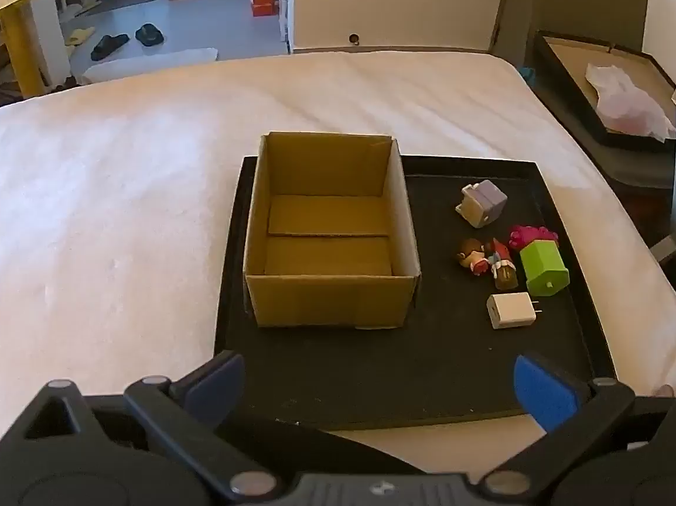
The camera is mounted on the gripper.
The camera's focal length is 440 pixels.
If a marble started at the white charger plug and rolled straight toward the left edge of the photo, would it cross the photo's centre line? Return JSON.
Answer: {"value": "yes"}
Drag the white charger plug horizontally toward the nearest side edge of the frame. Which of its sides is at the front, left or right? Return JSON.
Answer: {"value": "right"}
